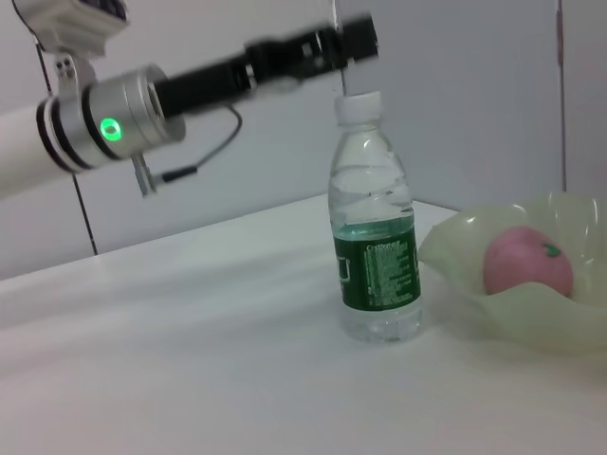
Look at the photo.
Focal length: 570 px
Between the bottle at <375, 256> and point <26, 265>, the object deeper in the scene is point <26, 265>.
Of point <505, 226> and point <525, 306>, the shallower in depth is point <525, 306>.
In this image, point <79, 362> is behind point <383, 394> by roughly 107 millimetres.
